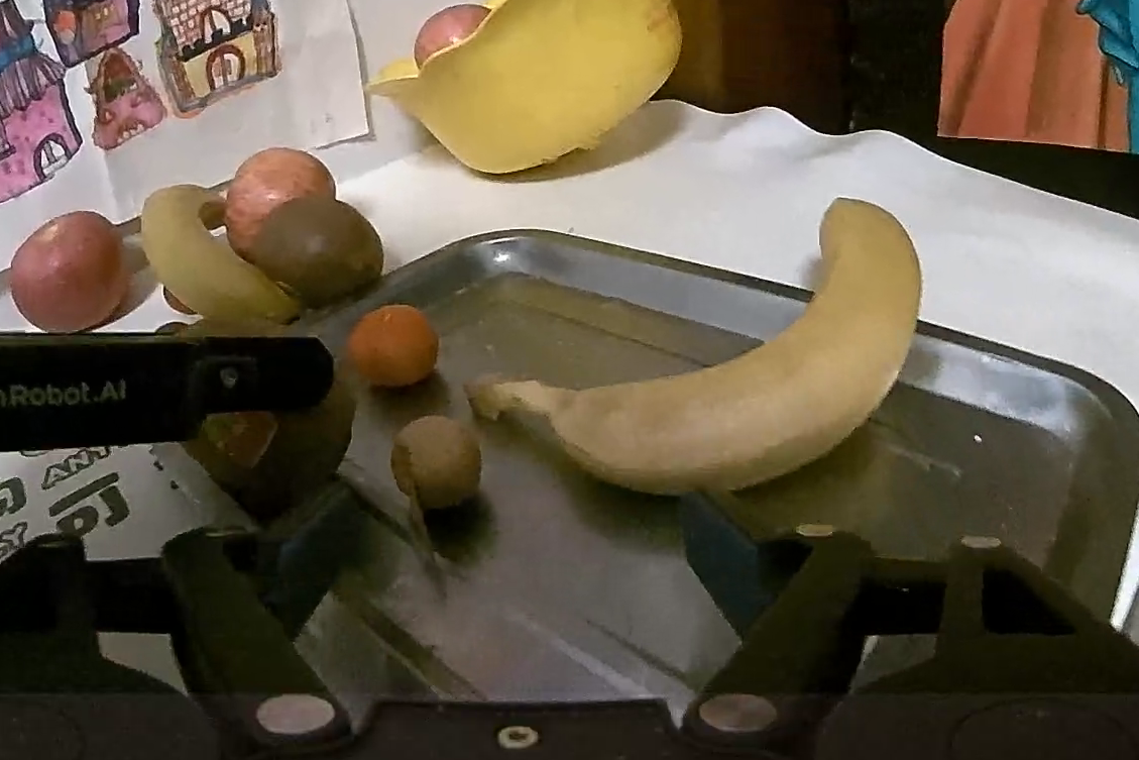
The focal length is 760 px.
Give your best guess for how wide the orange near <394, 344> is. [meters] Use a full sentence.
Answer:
The real-world width of the orange near <394, 344> is close to 0.036 meters.
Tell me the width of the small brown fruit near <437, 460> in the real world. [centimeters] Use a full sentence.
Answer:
The breadth of the small brown fruit near <437, 460> is about 2.7 centimeters.
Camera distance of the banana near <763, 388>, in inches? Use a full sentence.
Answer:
The range from the camera to the banana near <763, 388> is 7.8 inches.
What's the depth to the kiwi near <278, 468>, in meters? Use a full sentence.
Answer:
The kiwi near <278, 468> appears at a camera distance of 0.203 meters.
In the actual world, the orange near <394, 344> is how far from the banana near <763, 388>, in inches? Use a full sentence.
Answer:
Measured in 3D, the distance from the orange near <394, 344> to the banana near <763, 388> is 5.3 inches.
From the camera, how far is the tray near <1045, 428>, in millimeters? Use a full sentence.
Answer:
In this image, the depth of the tray near <1045, 428> is roughly 192 millimeters.
